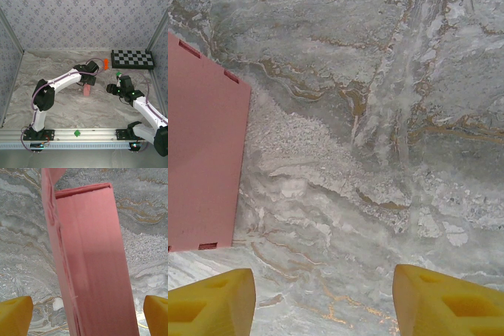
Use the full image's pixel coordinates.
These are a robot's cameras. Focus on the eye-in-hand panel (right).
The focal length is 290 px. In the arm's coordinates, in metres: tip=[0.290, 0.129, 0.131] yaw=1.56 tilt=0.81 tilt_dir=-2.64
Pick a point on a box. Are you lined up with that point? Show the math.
Box: pixel (180, 141)
Spot straight below the gripper: (401, 260)
Error right in the picture ≈ -0.134 m
Error up in the picture ≈ 0.084 m
Picture right, in the arm's axes = (cos(yaw), sin(yaw)) = (cos(1.56), sin(1.56)) = (0.011, 1.000)
Picture up, in the arm's axes = (-sin(yaw), cos(yaw)) = (-1.000, 0.011)
Move = error right × picture right + error up × picture up = -0.134 × (0.011, 1.000) + 0.084 × (-1.000, 0.011) = (-0.085, -0.133) m
New position = tip + move = (0.290, 0.129) + (-0.085, -0.133) = (0.205, -0.004) m
Distance to move = √((-0.085)² + (-0.133)²) = 0.158 m
Lined up (within 0.02 m)? 0.158 ≥ 0.02, so no
